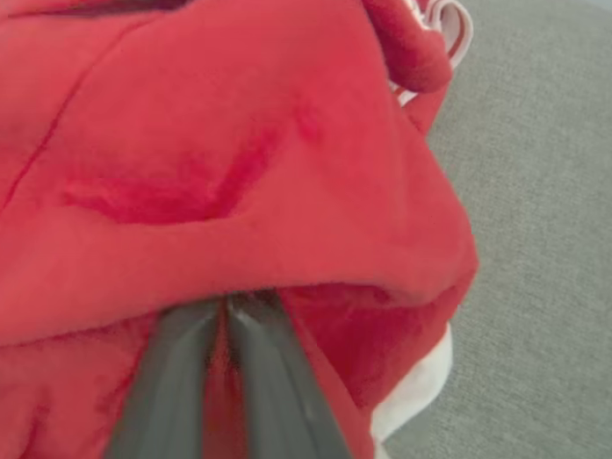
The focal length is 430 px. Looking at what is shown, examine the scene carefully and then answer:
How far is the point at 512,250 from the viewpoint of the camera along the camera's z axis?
0.196 meters

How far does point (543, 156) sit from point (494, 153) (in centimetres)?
2.3

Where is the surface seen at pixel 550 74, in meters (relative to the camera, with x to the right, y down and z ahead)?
(0.123, -0.080, 0.245)

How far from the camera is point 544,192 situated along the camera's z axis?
0.693 ft

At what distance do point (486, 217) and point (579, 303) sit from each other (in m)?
0.048

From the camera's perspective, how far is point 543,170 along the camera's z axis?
0.710ft

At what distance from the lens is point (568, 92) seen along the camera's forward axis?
242mm

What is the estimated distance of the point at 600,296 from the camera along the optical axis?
19.5 cm

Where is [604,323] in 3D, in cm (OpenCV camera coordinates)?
(11.5, 3.7, 19.1)

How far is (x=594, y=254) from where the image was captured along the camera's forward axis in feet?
0.666

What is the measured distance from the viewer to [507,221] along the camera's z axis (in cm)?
20.1

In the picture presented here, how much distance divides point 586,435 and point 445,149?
4.85 inches

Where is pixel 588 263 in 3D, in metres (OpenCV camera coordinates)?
(0.114, 0.014, 0.201)

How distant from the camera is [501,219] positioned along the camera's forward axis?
0.660ft

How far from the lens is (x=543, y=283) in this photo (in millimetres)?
193
